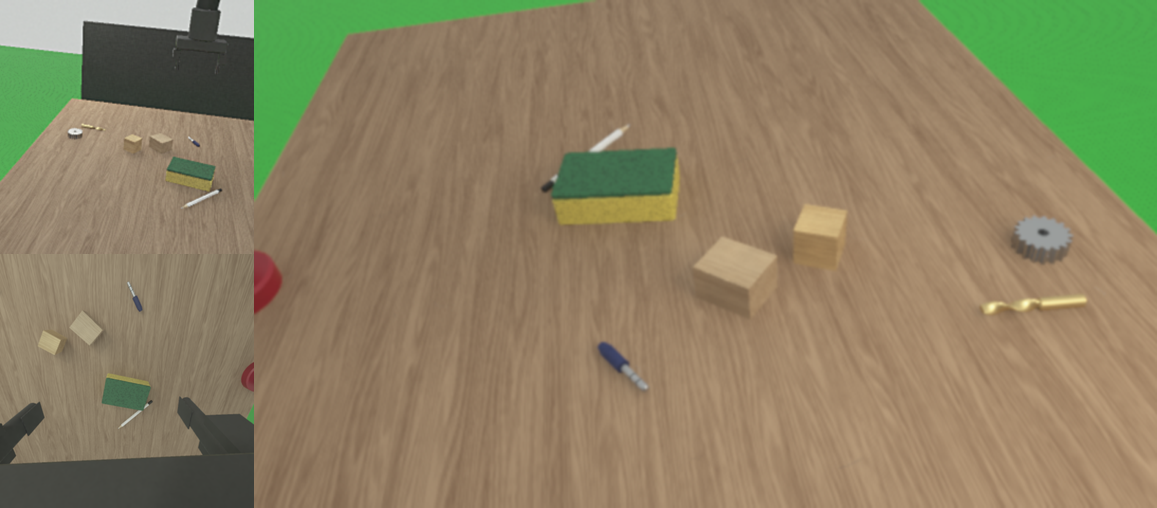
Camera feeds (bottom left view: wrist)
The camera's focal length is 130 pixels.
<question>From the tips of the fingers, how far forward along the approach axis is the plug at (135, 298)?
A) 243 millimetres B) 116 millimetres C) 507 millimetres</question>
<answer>A) 243 millimetres</answer>
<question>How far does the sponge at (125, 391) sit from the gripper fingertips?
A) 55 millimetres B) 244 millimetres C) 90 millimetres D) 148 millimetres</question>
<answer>B) 244 millimetres</answer>
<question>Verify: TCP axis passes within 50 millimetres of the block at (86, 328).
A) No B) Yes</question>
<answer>A) No</answer>
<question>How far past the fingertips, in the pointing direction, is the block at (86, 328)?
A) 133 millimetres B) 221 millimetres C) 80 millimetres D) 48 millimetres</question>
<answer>B) 221 millimetres</answer>
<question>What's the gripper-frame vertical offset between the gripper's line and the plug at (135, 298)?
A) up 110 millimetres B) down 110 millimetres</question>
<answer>A) up 110 millimetres</answer>
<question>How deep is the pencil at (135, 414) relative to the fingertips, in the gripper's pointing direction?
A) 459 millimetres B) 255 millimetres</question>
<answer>B) 255 millimetres</answer>
